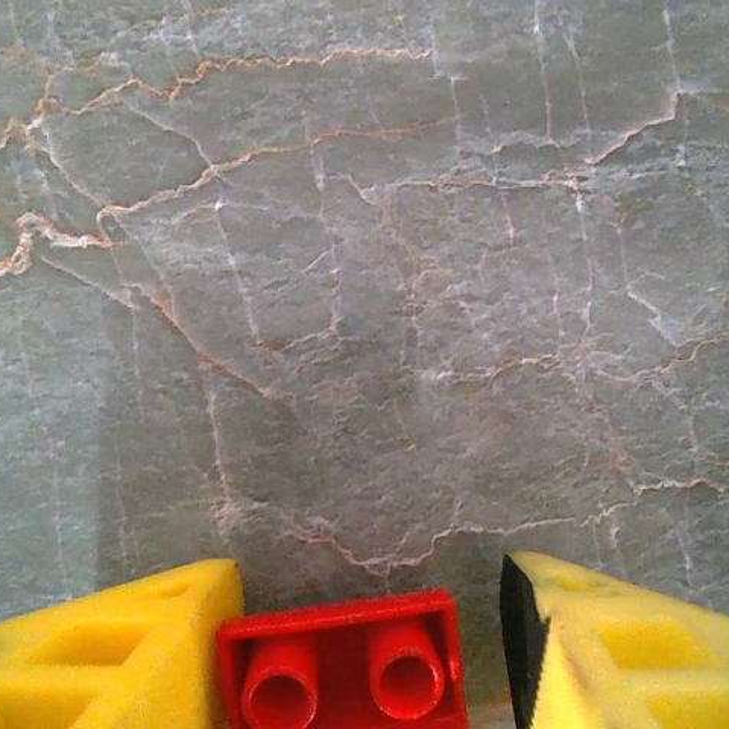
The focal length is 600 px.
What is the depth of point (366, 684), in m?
0.083
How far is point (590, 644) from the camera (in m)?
0.064
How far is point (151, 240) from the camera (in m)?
0.093
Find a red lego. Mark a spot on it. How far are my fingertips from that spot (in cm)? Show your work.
Where the fingertips would meet: pixel (367, 587), depth ≈ 9.4 cm
Red lego: pixel (375, 661), depth ≈ 7.7 cm
Forward = object depth - fingertip depth = 7.7 - 9.4 = -1.7 cm
Right of the fingertips ≈ 0.1 cm
Down from the fingertips ≈ 0.4 cm
Straight-line distance = sqrt(forward^2 + right^2 + down^2) = sqrt((-1.7)^2 + 0.1^2 + 0.4^2) = 1.7 cm
